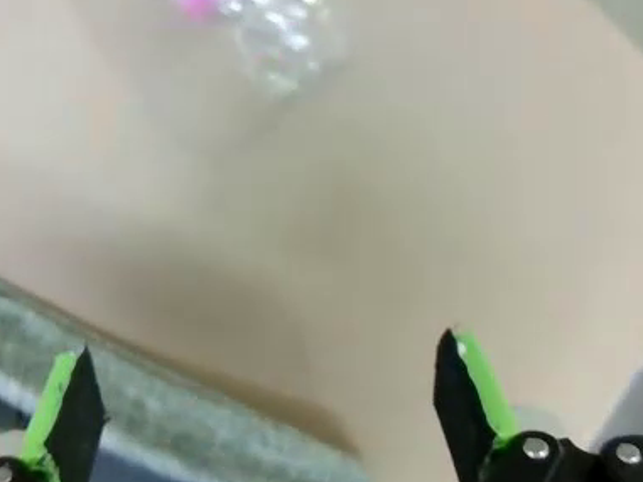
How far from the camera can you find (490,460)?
105mm

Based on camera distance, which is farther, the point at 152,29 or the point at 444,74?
the point at 444,74

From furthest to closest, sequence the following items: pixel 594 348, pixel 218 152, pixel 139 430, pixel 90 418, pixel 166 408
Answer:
pixel 594 348 > pixel 218 152 > pixel 166 408 > pixel 139 430 > pixel 90 418

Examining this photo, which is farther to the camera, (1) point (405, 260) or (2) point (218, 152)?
(1) point (405, 260)

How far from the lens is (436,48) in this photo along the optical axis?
0.275 m

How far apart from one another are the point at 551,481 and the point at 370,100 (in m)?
0.206

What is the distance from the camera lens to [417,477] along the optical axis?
0.321 m

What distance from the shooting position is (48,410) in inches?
4.47

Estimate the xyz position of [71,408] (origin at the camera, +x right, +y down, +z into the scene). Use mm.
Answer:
(-53, 37, 122)

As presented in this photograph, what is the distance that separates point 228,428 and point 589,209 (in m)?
0.213

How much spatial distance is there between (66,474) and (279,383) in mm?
183

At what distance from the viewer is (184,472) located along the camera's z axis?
0.696ft

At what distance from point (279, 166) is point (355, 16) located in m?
0.076

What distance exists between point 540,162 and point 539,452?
8.76 inches

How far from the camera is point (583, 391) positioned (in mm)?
334

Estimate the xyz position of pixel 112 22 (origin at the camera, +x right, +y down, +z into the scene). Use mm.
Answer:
(-89, -94, 243)

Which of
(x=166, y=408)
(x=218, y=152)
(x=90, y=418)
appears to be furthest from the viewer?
(x=218, y=152)

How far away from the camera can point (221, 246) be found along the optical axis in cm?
27.3

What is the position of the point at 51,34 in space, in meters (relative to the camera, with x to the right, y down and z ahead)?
(-0.115, -0.089, 0.238)

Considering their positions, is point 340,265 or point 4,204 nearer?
point 4,204

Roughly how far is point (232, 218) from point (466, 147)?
0.379ft

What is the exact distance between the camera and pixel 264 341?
286 mm

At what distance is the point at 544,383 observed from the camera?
326 millimetres
